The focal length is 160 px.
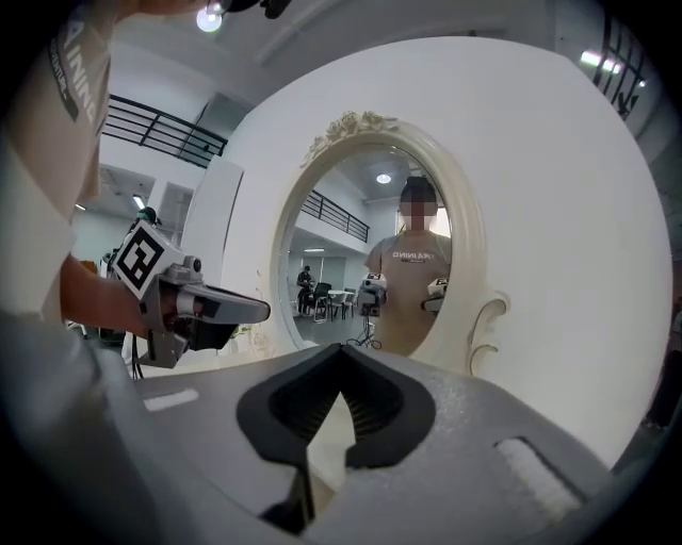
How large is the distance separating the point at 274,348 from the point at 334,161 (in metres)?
0.57

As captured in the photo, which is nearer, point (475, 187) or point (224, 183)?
point (475, 187)

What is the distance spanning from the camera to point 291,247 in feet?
1.61

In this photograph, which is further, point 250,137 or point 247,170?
point 250,137

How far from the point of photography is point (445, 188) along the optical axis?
0.681 feet

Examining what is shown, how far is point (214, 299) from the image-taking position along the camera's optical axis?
0.14 meters

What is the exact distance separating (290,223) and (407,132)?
396mm

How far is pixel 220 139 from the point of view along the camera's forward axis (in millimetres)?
2176

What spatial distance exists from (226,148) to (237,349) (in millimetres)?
3271

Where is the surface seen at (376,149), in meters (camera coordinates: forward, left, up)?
(0.328, -0.084, 0.285)

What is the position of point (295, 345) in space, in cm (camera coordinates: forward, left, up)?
(40.9, 12.6, -21.0)

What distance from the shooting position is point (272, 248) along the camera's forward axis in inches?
18.38

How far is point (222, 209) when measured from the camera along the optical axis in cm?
88.9

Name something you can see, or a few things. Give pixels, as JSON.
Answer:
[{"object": "mirror", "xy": [352, 265]}]

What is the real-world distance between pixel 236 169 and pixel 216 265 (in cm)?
69.2

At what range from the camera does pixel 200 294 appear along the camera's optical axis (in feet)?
0.45

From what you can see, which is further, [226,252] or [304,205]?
[226,252]

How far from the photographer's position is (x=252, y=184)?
76.7 centimetres
